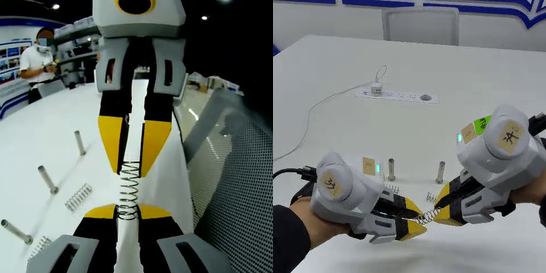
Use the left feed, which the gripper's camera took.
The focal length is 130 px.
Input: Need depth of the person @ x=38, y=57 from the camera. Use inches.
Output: 37.3
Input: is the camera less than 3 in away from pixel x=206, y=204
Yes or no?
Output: No
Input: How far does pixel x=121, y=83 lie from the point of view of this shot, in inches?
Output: 4.1
